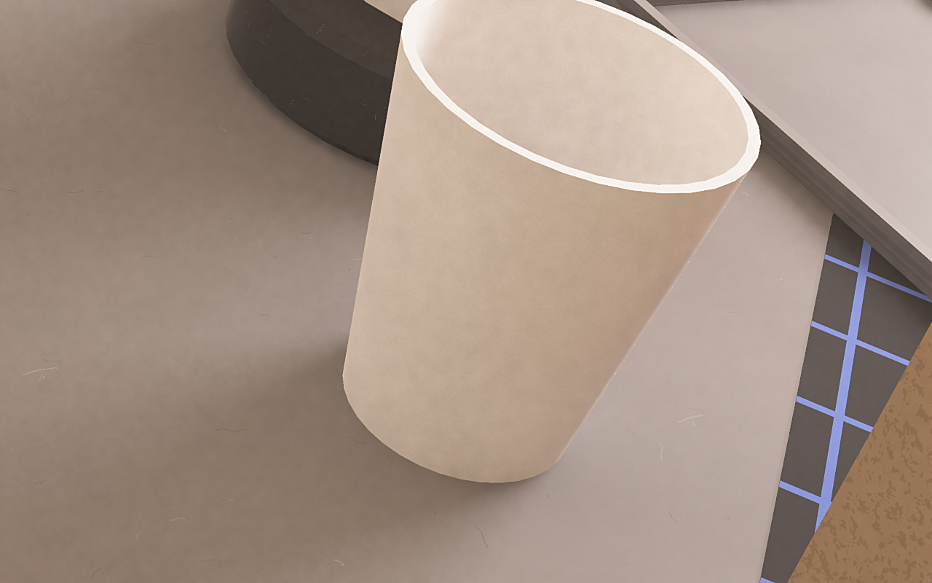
the cup at (521, 236) camera range: 435 millimeters
distance camera to the point at (633, 239): 436 millimeters
range the point at (680, 157) to the cup at (521, 236): 71 millimeters
the point at (541, 77) z-depth: 500 millimeters
